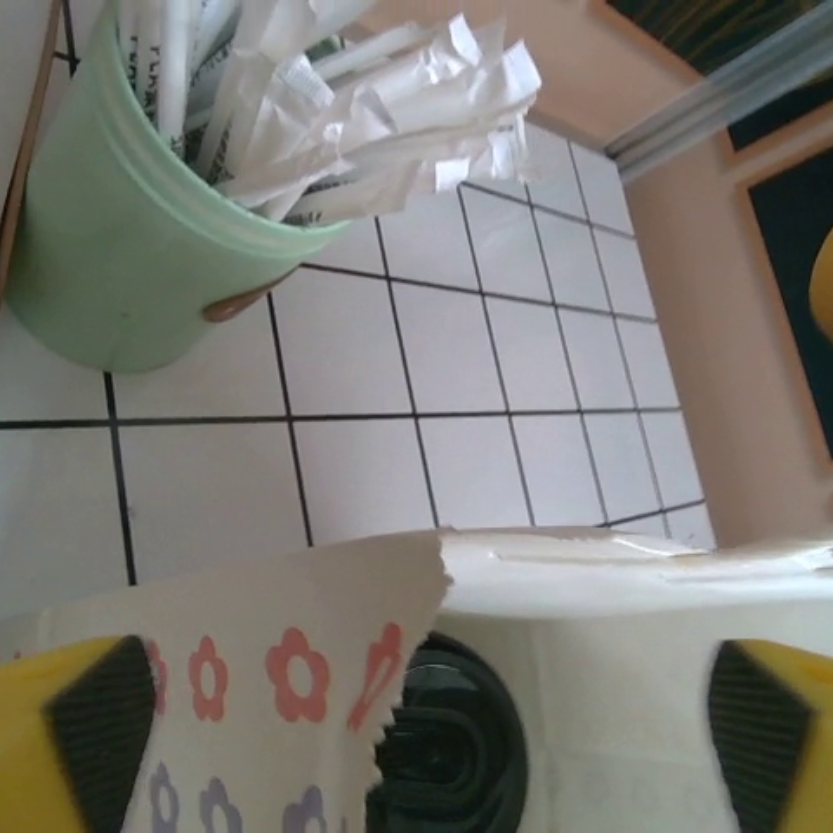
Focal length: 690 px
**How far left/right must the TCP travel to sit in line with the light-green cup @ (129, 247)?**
10.6 cm to the left

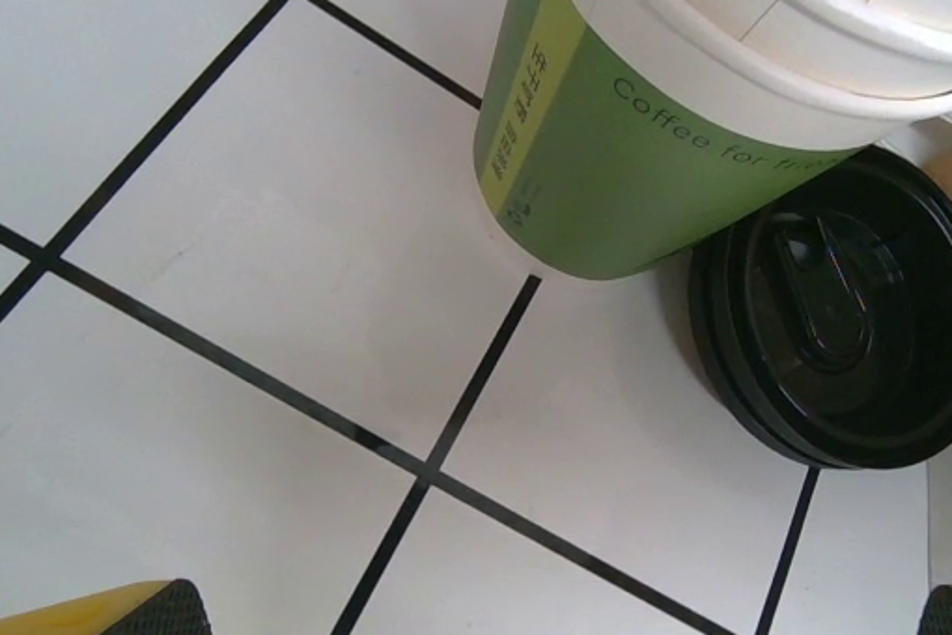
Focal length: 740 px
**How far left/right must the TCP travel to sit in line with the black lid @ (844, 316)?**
8.2 cm to the right

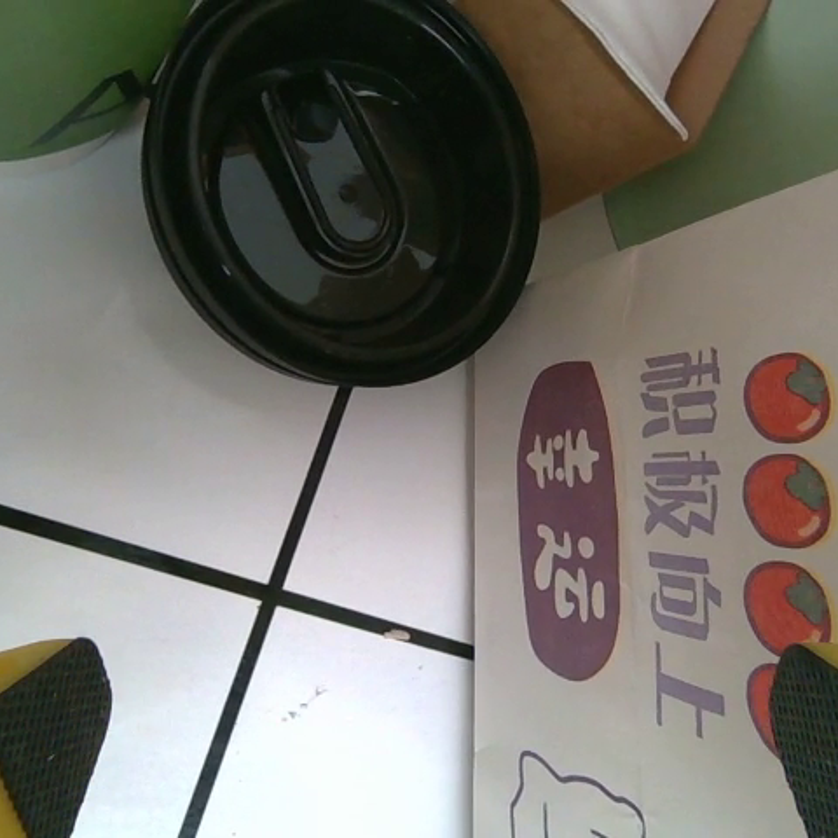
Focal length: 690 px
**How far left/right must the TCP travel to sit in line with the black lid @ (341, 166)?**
2.3 cm to the left

